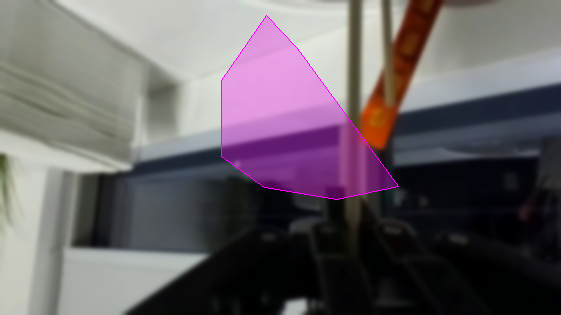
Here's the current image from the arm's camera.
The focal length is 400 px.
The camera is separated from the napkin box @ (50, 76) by 49.3 centimetres.
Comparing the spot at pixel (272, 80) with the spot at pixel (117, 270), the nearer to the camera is the spot at pixel (272, 80).
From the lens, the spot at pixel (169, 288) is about 9.6 centimetres away.
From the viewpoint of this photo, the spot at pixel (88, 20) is 53.5 centimetres away.
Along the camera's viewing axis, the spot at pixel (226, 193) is 142.4 centimetres out.
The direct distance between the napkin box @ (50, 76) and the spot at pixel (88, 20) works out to 9.8 centimetres.
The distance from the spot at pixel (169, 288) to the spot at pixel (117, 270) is 93.4 centimetres.
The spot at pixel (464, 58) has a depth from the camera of 44.0 centimetres.
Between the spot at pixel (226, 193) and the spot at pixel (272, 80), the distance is 87.1 centimetres.
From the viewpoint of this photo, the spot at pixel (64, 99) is 50.9 centimetres away.
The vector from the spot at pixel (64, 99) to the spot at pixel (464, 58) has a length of 48.3 centimetres.
